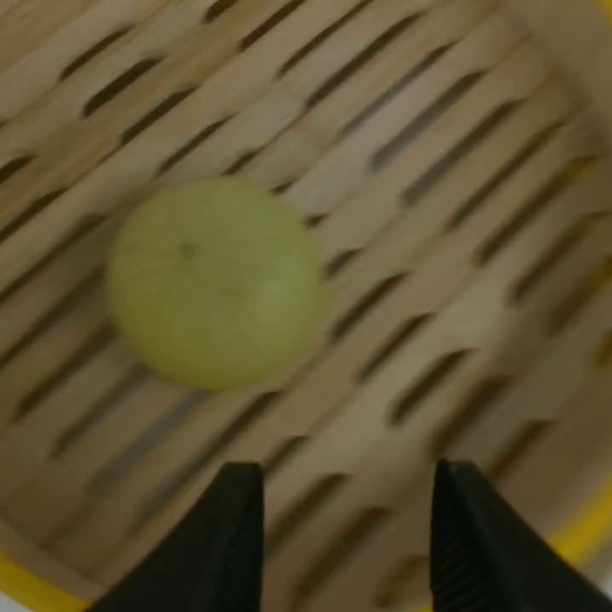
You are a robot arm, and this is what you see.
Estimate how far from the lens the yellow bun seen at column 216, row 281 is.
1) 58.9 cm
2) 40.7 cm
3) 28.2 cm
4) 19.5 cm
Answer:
4
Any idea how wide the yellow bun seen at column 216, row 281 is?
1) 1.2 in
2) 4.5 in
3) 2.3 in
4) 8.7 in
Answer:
3
